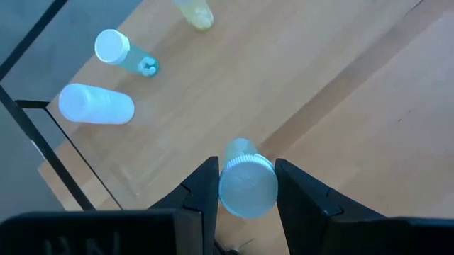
Operator: The white bottle near <93, 105> wider than 6.3 centimetres? (Y/N)
Robot: N.
Operator: Should the small teal bottle near <118, 53> go down or up in the frame in order to reach the white bottle near <93, 105>?
Robot: down
Operator: camera fixed. does the small teal bottle near <118, 53> move left or right to get centred horizontally?
Robot: right
